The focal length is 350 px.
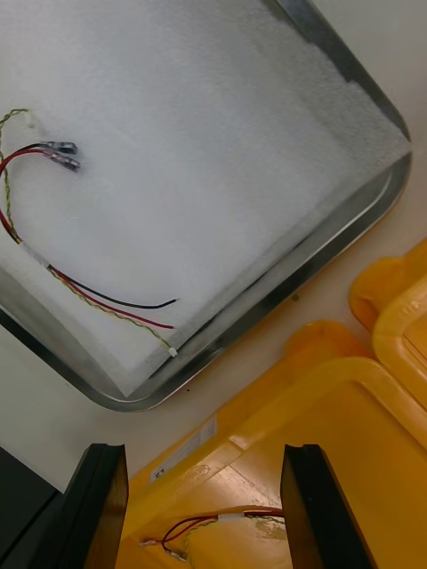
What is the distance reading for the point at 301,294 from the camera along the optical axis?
0.242 meters

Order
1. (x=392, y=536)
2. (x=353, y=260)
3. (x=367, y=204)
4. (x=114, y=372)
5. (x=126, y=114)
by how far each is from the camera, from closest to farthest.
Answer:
(x=367, y=204) → (x=126, y=114) → (x=353, y=260) → (x=114, y=372) → (x=392, y=536)

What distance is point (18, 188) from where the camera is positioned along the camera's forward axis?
228mm

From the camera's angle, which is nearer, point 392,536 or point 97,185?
point 97,185

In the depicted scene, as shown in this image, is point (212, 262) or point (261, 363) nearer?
point (212, 262)

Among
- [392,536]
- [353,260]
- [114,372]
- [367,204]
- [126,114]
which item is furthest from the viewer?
[392,536]

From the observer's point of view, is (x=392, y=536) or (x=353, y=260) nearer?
(x=353, y=260)

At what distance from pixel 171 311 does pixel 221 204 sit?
0.265ft

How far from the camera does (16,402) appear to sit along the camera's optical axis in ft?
0.955

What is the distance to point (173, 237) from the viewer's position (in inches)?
9.09

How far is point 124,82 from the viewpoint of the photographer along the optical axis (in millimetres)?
205

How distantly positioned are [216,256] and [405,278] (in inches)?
4.35

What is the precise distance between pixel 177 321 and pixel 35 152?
143 mm

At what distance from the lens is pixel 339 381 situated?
185 millimetres

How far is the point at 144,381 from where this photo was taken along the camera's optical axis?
250 mm

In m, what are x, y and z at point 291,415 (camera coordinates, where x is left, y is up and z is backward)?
(-0.047, -0.073, -0.194)

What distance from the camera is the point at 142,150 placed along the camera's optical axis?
216 mm

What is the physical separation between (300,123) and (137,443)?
10.64 inches

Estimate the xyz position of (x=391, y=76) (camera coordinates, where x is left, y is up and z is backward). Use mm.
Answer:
(-106, 118, -197)

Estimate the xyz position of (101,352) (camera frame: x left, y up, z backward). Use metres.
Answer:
(0.076, -0.050, -0.259)

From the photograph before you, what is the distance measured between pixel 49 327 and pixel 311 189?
0.199m

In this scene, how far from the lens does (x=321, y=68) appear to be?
0.195 meters

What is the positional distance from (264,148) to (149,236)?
0.091m
